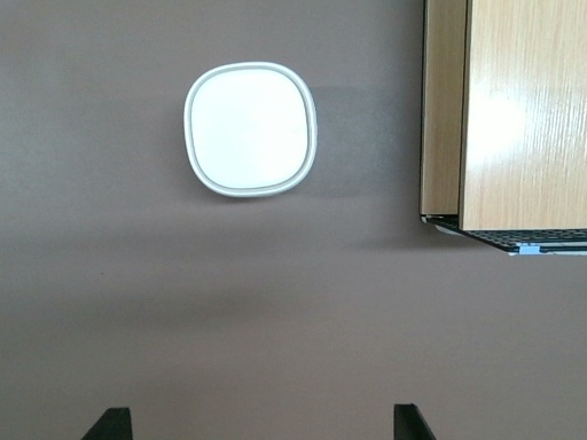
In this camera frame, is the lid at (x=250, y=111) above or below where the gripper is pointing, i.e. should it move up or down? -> up
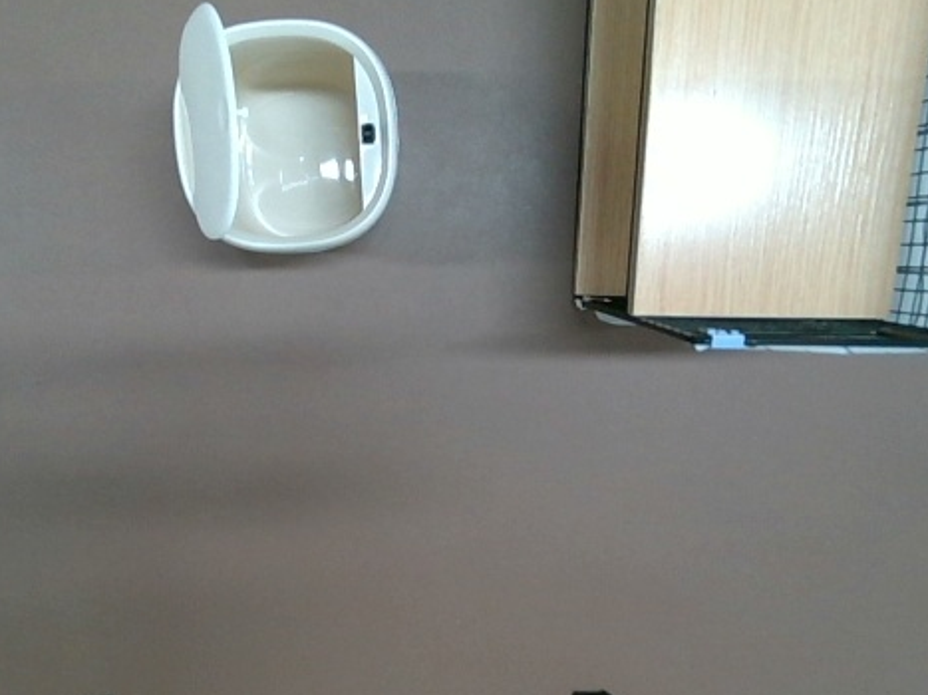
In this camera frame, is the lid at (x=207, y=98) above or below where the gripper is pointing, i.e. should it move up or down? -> up
